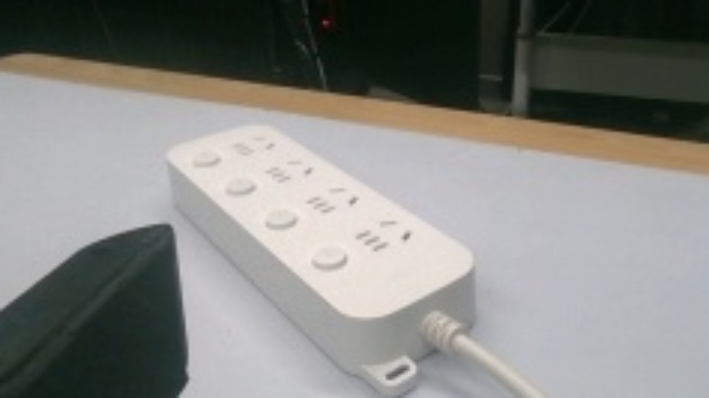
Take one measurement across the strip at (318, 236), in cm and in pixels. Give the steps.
True size: about 7.5 cm
Edge pixels: (265, 293), (368, 185)
Size in pixels = sqrt((368 - 265)^2 + (293 - 185)^2) = 149 px
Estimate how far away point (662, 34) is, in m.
2.029
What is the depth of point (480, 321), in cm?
28.8
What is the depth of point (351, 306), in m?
0.253
